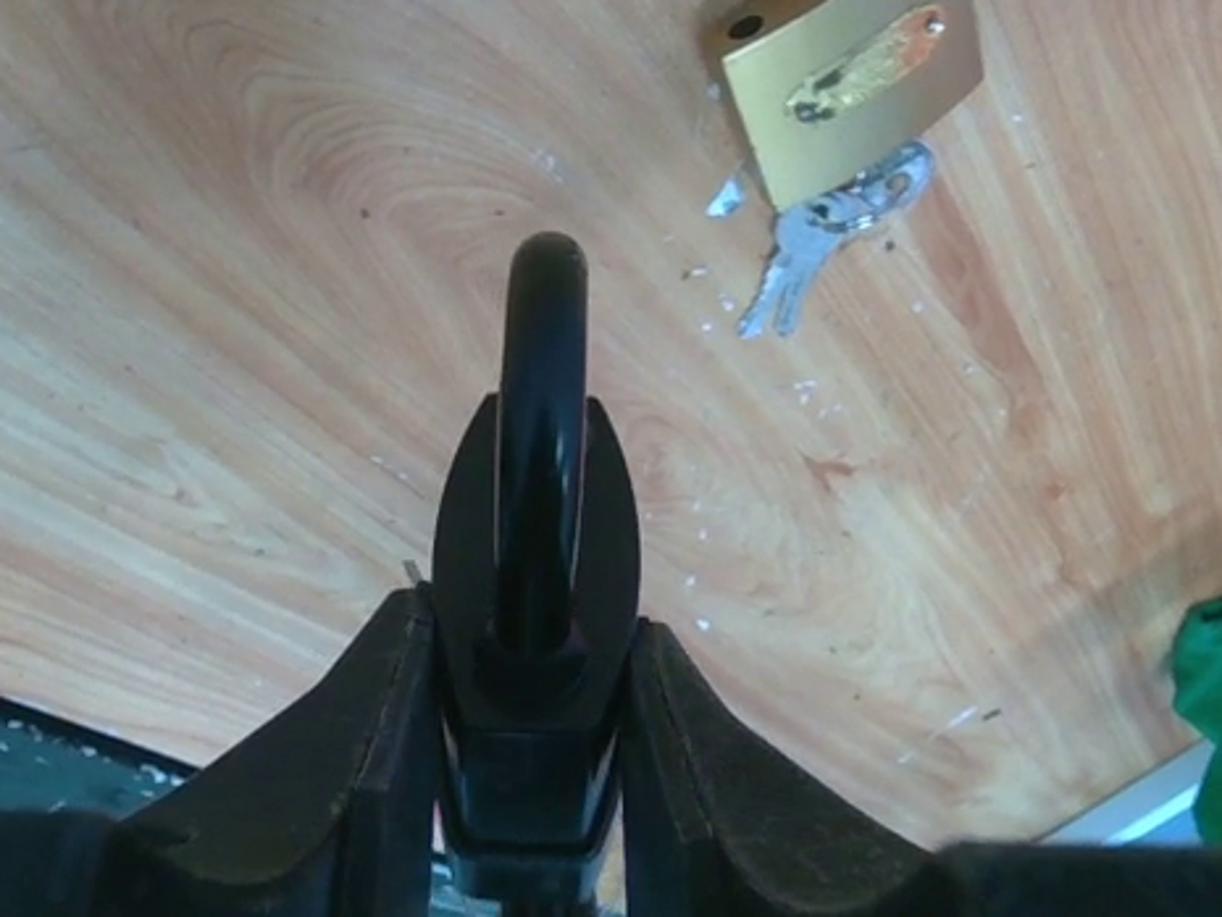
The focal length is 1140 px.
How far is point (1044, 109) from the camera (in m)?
0.29
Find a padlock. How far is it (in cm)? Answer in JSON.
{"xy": [847, 51], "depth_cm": 23.5}
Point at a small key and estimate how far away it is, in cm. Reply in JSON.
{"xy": [823, 222], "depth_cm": 27.9}
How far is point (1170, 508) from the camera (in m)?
0.45
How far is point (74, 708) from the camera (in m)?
0.31
